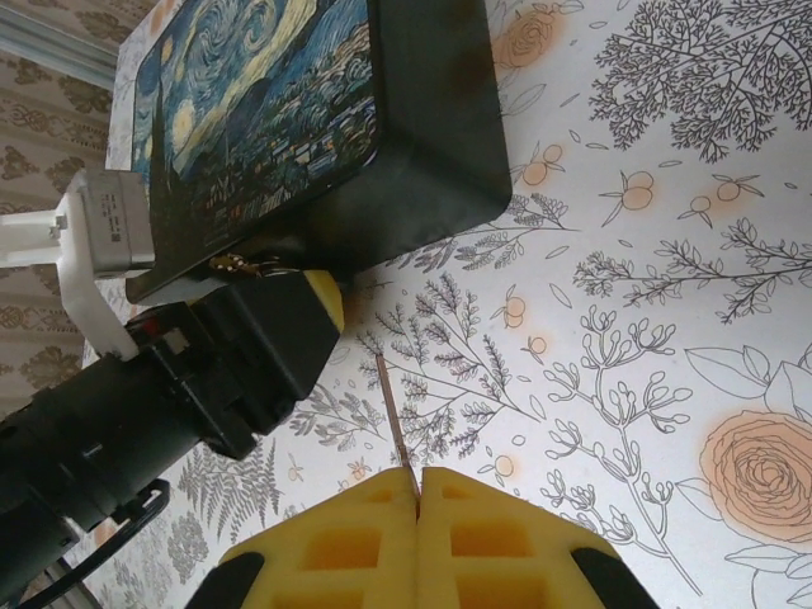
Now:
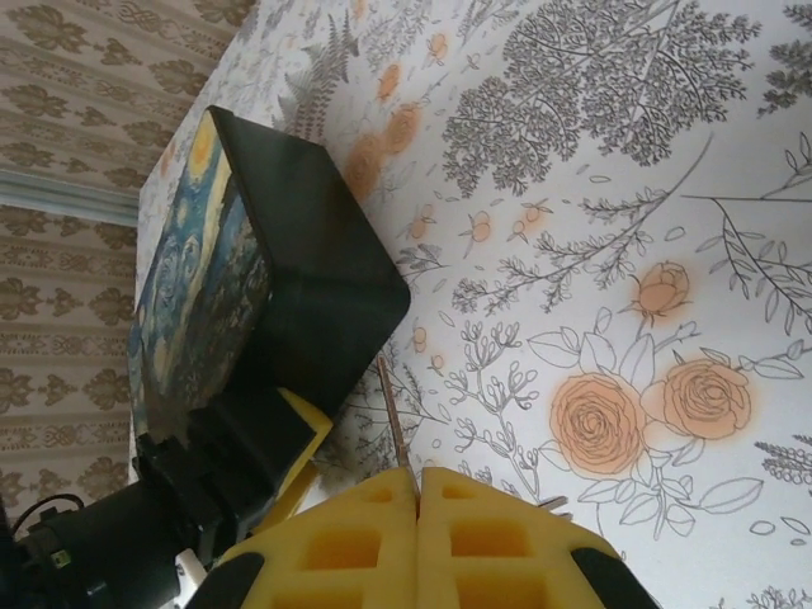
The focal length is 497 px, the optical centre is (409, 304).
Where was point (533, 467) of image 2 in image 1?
[662, 503]
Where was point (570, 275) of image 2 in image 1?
[774, 284]
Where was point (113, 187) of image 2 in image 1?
[86, 35]
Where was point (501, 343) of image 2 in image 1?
[642, 344]
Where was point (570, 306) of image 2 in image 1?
[765, 323]
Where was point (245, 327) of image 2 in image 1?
moved
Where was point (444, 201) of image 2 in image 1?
[584, 146]
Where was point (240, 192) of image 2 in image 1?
moved
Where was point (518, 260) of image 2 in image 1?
[691, 247]
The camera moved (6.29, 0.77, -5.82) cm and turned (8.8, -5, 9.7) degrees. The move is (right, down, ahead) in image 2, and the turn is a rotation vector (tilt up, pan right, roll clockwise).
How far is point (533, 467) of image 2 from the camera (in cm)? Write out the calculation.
Match in image 1: (662, 503)
Lens distortion: small
Corrected for the turn = (662, 503) rotated by (-8.8, 5, -9.7) degrees = (782, 555)
Parallax in x = 782 - 533 = 249 px
Pixels from centre = 782 - 409 = 373 px
Depth = (focal length * move right - pixels from centre * move ahead) / parallax = (497 * 6.29 - 373 * (-5.82)) / 249 = (3126.13 - (-2170.86)) / 249 = 5296.99 / 249 = 21.3 cm
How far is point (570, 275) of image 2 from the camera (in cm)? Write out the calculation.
Match in image 1: (774, 284)
Lens distortion: small
Corrected for the turn = (774, 284) rotated by (-8.8, 5, -9.7) degrees = (841, 292)
Parallax in x = 841 - 570 = 271 px
Pixels from centre = 841 - 409 = 432 px
Depth = (focal length * move right - pixels from centre * move ahead) / parallax = (497 * 6.29 - 432 * (-5.82)) / 271 = (3126.13 - (-2514.24)) / 271 = 5640.37 / 271 = 20.8 cm
